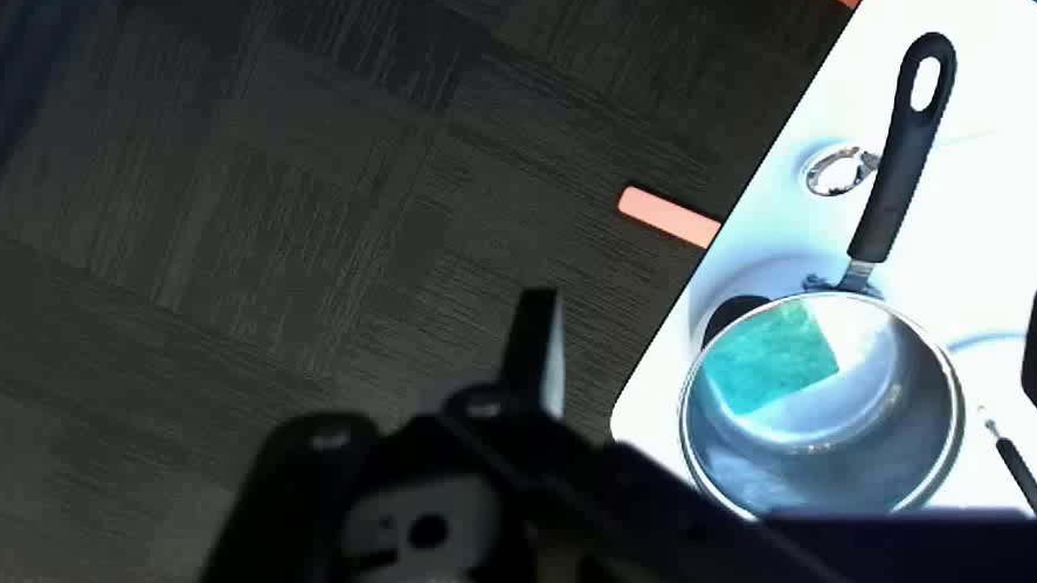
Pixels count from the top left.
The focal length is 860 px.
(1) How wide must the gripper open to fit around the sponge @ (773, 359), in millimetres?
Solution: about 87 mm
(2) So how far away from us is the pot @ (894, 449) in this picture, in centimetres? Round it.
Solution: about 58 cm
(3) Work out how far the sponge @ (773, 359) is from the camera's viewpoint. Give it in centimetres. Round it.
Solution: about 61 cm
